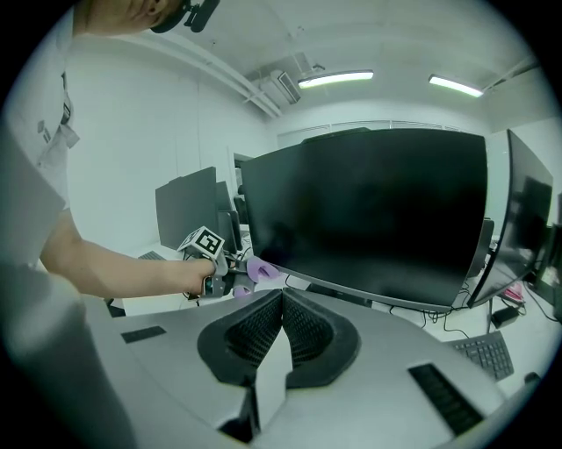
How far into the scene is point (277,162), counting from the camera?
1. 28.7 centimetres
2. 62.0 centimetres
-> 1. 28.7 centimetres
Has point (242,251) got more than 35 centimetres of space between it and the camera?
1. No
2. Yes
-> 2. Yes
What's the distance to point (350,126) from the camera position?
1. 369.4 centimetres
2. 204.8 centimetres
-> 2. 204.8 centimetres
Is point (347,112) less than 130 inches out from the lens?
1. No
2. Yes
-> 2. Yes
